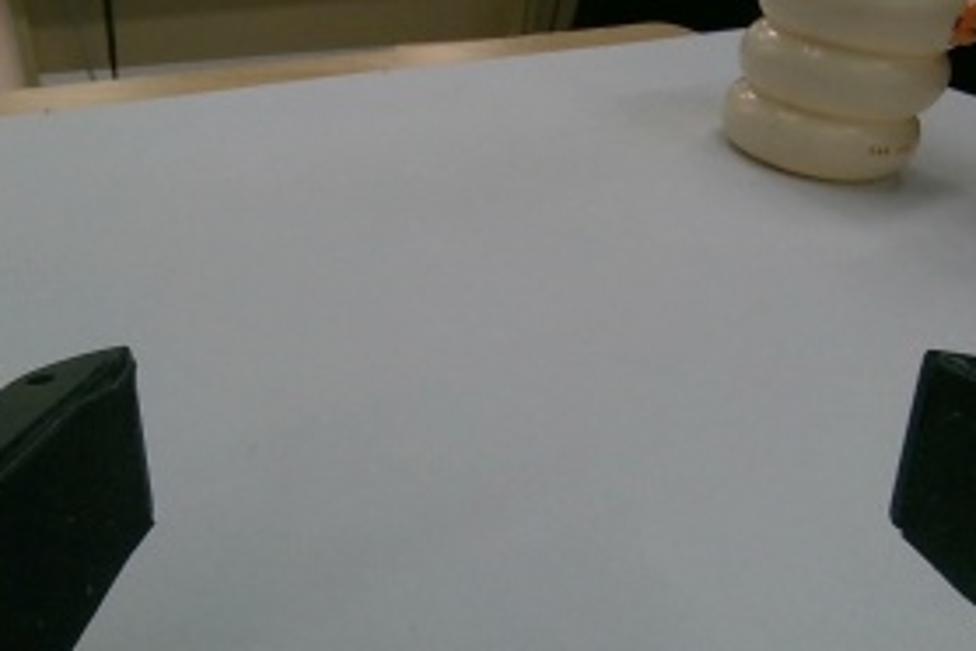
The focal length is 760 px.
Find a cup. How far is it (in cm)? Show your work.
Location: (869, 12)
Edges: (745, 32), (943, 90)
Apparent span = sqrt((943 - 745)^2 + (90 - 32)^2) = 206 px
Real span ≈ 10.0 cm
Distance from the camera = focal length * real span / apparent span = 760 * 10.0 / 206 = 36.9 cm
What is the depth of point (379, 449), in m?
0.209
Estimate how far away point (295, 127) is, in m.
0.389
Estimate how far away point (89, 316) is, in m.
0.244
